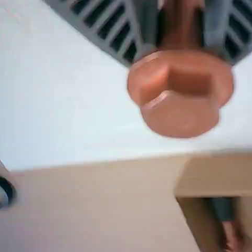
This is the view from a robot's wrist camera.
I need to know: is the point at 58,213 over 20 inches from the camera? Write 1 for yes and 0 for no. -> 0
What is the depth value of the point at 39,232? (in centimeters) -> about 25.7 centimeters
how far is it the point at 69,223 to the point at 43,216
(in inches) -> about 1.1 inches
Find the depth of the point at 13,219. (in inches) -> about 10.0 inches
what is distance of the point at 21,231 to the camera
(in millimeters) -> about 254 millimeters
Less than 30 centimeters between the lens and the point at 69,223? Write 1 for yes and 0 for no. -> 1
